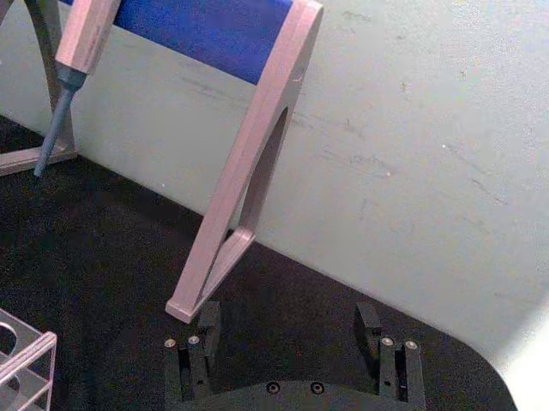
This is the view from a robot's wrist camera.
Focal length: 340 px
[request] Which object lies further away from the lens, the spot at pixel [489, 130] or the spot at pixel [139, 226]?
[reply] The spot at pixel [139, 226]
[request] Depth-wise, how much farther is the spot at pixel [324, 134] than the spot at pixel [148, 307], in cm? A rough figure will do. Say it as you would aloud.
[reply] Nine centimetres
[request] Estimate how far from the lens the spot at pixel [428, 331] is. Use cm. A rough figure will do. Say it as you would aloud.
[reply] Forty-one centimetres
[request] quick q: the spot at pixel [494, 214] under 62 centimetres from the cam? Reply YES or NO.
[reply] YES
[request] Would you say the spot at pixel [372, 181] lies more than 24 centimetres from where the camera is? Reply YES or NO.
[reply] YES
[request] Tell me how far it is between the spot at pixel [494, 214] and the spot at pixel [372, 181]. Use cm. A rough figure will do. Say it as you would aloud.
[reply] Thirteen centimetres
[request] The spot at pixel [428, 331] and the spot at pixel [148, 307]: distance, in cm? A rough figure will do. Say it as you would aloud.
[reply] Thirty-two centimetres
